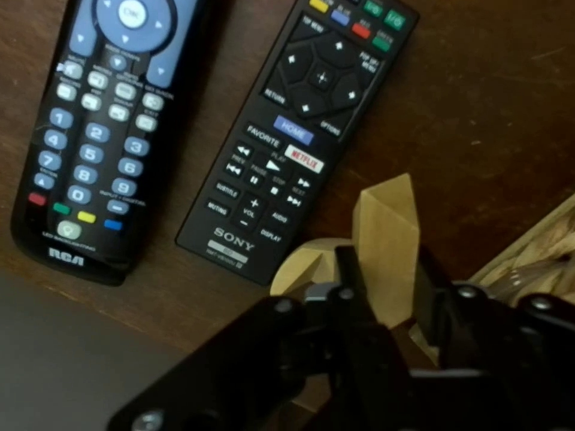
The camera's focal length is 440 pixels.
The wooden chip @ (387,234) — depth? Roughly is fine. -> Around 16cm.
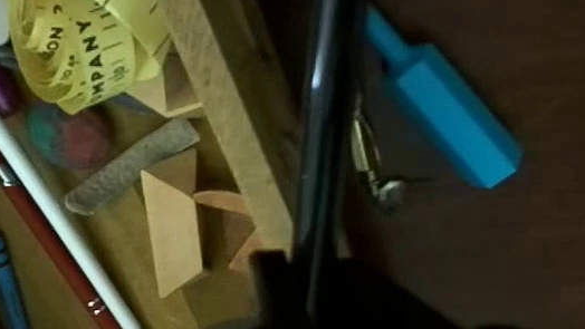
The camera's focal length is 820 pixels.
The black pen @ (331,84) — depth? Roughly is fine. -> Around 14cm.
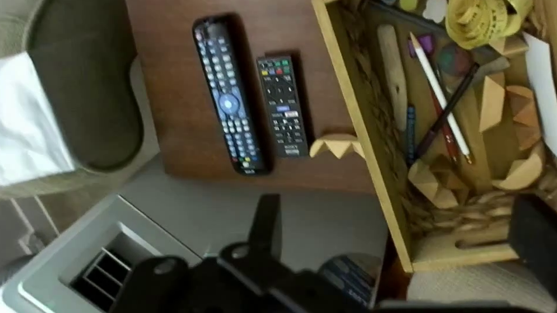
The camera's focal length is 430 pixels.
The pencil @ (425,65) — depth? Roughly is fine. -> Around 46cm.
